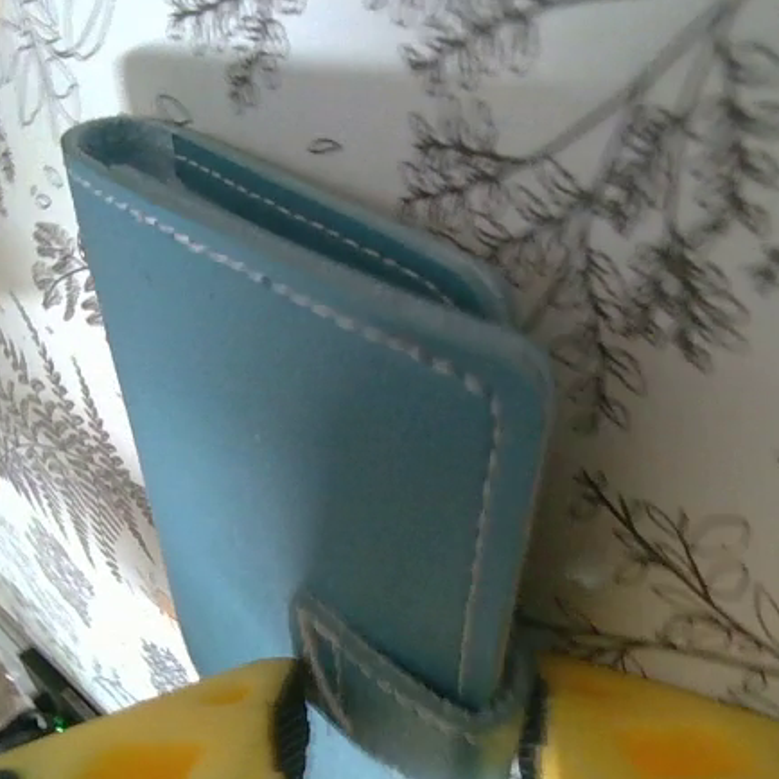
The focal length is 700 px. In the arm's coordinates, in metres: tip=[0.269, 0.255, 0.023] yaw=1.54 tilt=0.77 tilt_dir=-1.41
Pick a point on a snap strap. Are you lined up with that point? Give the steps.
Snap strap: pixel (451, 751)
Where the gripper would land if lowered vertically: (410, 686)
Gap right in the image ≈ 0.014 m
Gap up in the image ≈ 0.009 m (measured parallel to the ground, though from here the point appears below the landing spot)
Image right, in the arm's axes = (cos(yaw), sin(yaw)) = (cos(1.54), sin(1.54)) = (0.031, 1.000)
Image up, in the arm's axes = (-sin(yaw), cos(yaw)) = (-1.000, 0.031)
Move = gap right × image right + gap up × image up = 0.014 × (0.031, 1.000) + 0.009 × (-1.000, 0.031) = (-0.009, 0.014) m
New position = tip + move = (0.269, 0.255) + (-0.009, 0.014) = (0.260, 0.269) m
Length of the move = √((-0.009)² + 0.014²) = 0.017 m
Lined up (within 0.02 m)? 0.017 < 0.02, so yes
